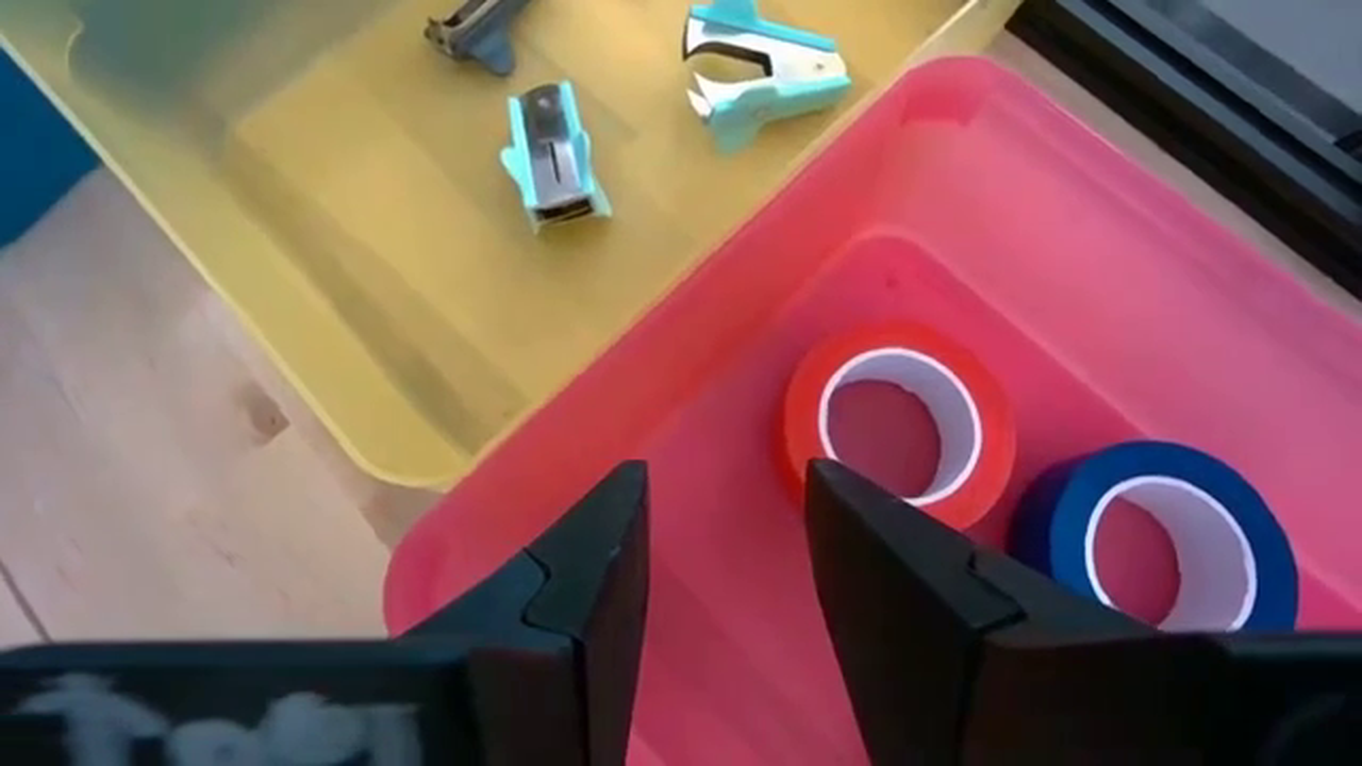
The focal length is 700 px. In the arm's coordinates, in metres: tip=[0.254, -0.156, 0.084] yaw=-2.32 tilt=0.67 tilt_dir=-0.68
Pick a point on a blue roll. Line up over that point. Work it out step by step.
Blue roll: at (1158, 535)
Where the gripper would land: (733, 549)
Gap right in the image ≈ 0.123 m
Gap up in the image ≈ 0.004 m
Image right, in the arm's axes = (cos(yaw), sin(yaw)) = (cos(-2.32), sin(-2.32)) = (-0.681, -0.732)
Image up, in the arm's axes = (-sin(yaw), cos(yaw)) = (0.732, -0.681)
Move = gap right · image right + gap up · image up = 0.123 · (-0.681, -0.732) + 0.004 · (0.732, -0.681) = (-0.081, -0.093) m
Goal = tip + move = (0.254, -0.156) + (-0.081, -0.093) = (0.173, -0.249) m
Length of the move = √((-0.081)² + (-0.093)²) = 0.123 m
Already lined up (within 0.02 m)? 0.123 ≥ 0.02, so no
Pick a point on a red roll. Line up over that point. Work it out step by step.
Red roll: at (894, 426)
Where the gripper would land: (733, 549)
Gap right in the image ≈ 0.049 m
Gap up in the image ≈ 0.036 m
Image right, in the arm's axes = (cos(yaw), sin(yaw)) = (cos(-2.32), sin(-2.32)) = (-0.681, -0.732)
Image up, in the arm's axes = (-sin(yaw), cos(yaw)) = (0.732, -0.681)
Move = gap right · image right + gap up · image up = 0.049 · (-0.681, -0.732) + 0.036 · (0.732, -0.681) = (-0.007, -0.060) m
Goal = tip + move = (0.254, -0.156) + (-0.007, -0.060) = (0.247, -0.216) m
Length of the move = √((-0.007)² + (-0.060)²) = 0.060 m
Already lined up (within 0.02 m)? 0.060 ≥ 0.02, so no
